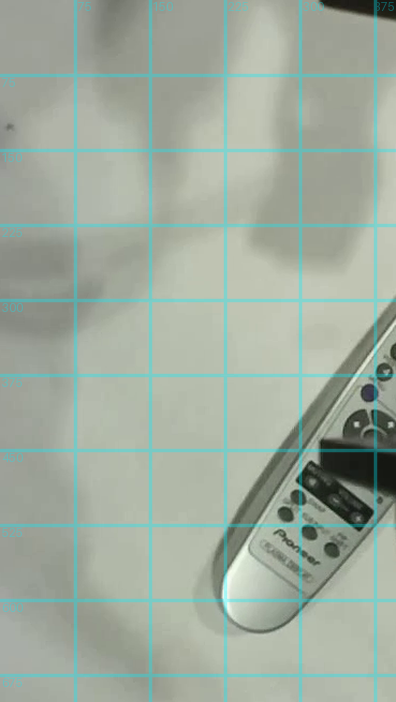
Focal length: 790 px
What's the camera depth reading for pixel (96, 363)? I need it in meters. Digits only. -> 0.309
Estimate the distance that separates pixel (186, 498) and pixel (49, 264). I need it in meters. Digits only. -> 0.106
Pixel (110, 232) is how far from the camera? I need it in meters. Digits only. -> 0.307
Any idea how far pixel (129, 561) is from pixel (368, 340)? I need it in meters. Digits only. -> 0.132
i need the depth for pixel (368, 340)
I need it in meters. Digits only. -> 0.322
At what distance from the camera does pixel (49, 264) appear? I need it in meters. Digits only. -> 0.304
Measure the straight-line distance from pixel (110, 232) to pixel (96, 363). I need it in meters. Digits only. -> 0.051
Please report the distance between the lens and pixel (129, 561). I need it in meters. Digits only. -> 0.313
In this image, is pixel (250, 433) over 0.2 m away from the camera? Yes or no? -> yes
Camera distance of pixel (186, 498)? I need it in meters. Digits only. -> 0.315
